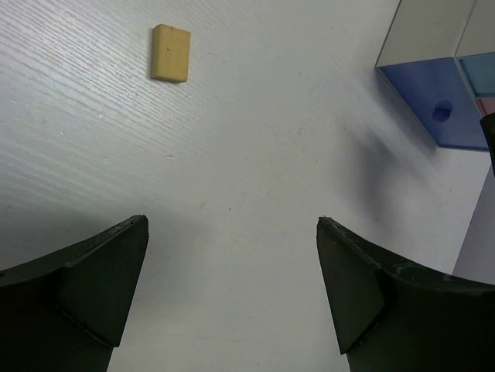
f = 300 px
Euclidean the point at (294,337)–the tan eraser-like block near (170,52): 32.7cm.
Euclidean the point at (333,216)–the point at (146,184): 22.7cm.
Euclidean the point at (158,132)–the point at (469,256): 75.4cm.
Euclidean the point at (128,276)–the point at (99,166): 9.9cm.
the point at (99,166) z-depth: 19.7cm.
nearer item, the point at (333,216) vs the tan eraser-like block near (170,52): The tan eraser-like block near (170,52).
